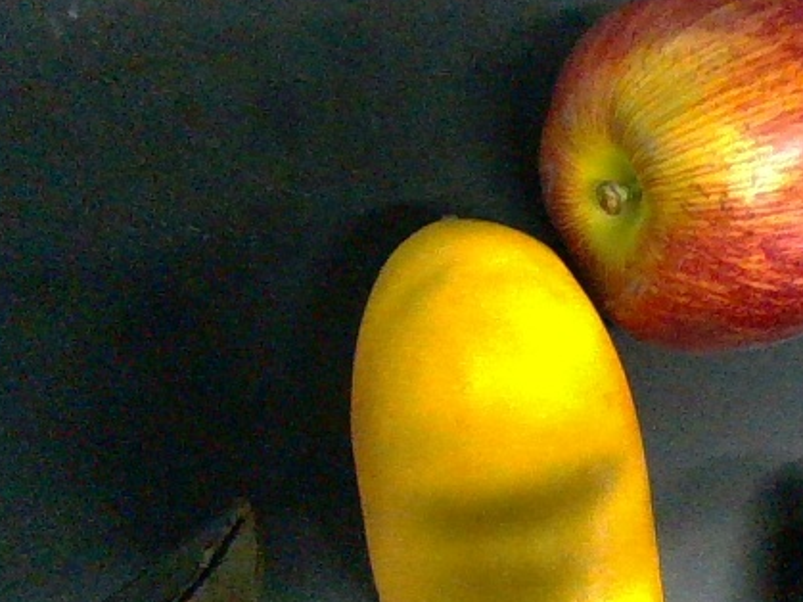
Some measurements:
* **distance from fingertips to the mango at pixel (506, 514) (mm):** 20
